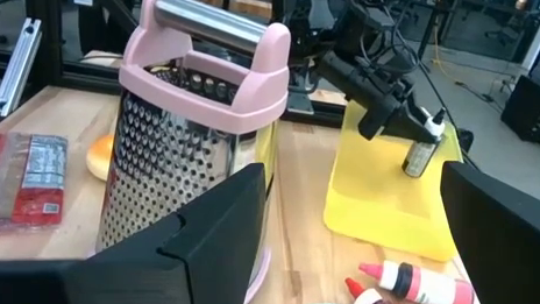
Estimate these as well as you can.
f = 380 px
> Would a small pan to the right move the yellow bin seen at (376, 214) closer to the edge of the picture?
No
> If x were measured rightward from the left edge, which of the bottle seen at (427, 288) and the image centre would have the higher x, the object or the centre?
The object
